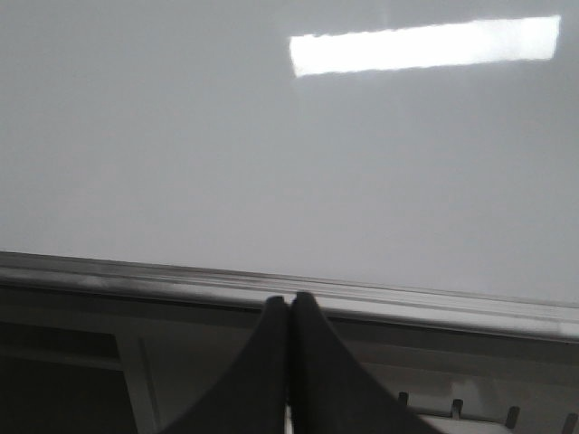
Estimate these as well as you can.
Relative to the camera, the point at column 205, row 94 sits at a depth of 30.2 centimetres.
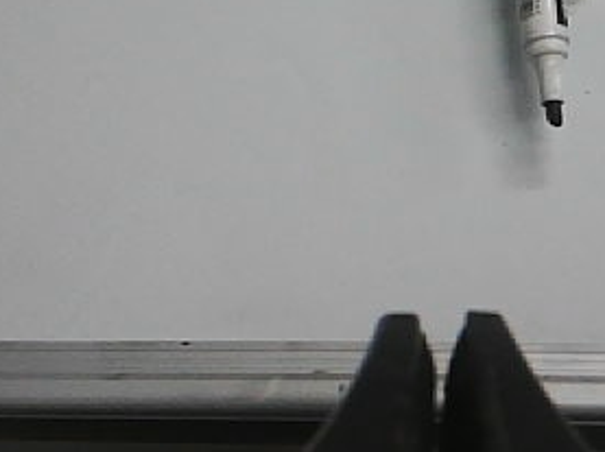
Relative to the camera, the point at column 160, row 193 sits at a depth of 34.5 centimetres.
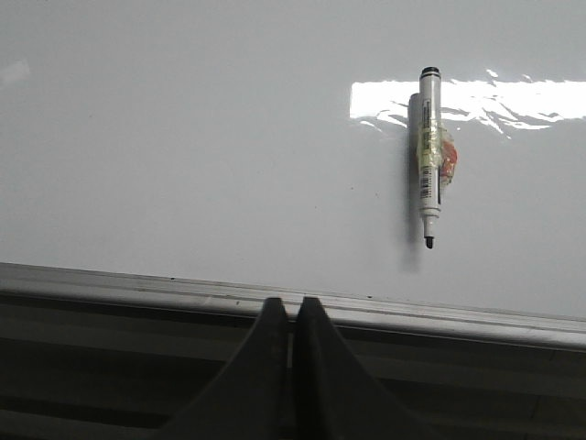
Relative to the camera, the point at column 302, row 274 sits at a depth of 31.6 centimetres.
